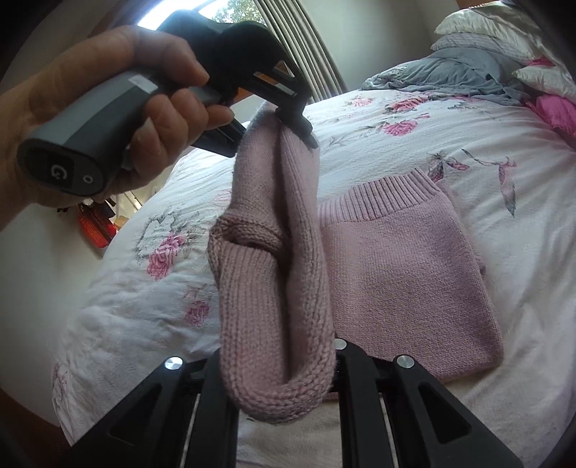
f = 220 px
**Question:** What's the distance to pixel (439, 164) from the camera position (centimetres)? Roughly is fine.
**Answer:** around 27 centimetres

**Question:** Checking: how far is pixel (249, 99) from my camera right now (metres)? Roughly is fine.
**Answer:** around 1.56 metres

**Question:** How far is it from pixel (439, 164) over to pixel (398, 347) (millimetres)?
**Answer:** around 282 millimetres

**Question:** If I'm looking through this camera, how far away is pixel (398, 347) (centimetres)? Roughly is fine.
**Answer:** around 16 centimetres

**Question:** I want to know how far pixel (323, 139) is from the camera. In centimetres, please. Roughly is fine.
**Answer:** around 52 centimetres

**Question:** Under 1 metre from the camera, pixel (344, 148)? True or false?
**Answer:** true

